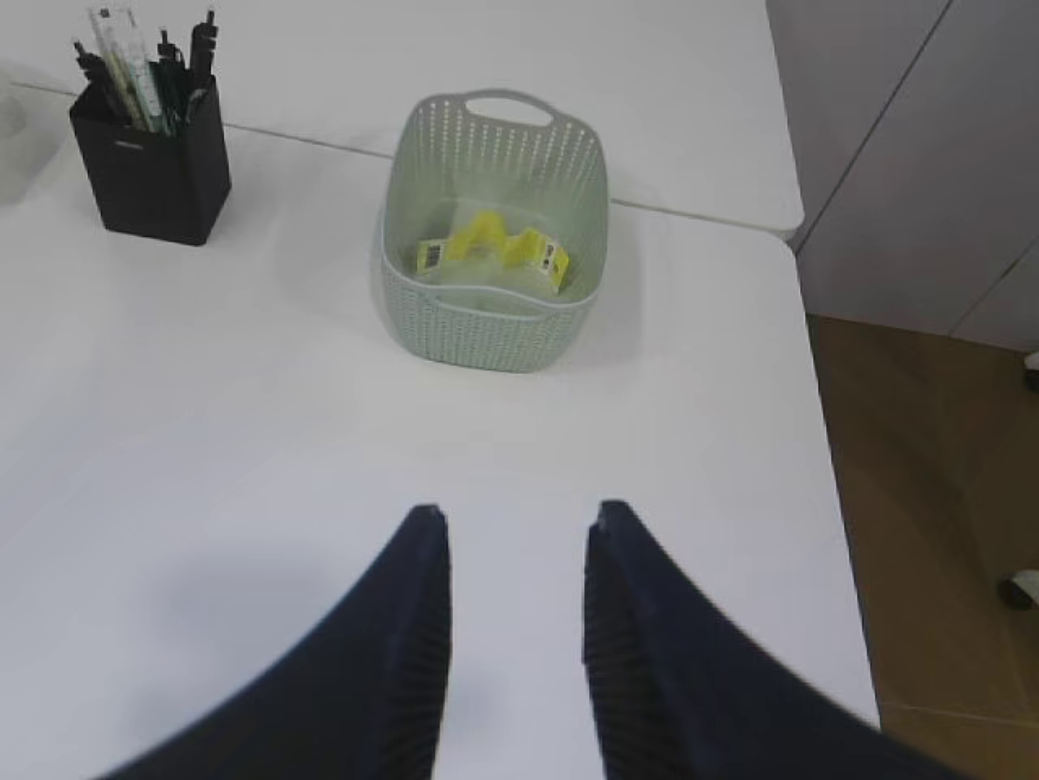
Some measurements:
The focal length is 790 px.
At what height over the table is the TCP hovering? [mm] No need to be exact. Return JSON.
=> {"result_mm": 346}
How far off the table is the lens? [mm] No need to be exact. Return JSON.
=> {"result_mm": 456}
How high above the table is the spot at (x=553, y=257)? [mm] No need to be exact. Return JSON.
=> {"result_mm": 26}
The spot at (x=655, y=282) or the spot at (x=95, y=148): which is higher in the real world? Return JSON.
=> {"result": "spot at (x=95, y=148)"}
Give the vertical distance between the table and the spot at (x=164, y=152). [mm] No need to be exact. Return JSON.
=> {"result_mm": 85}
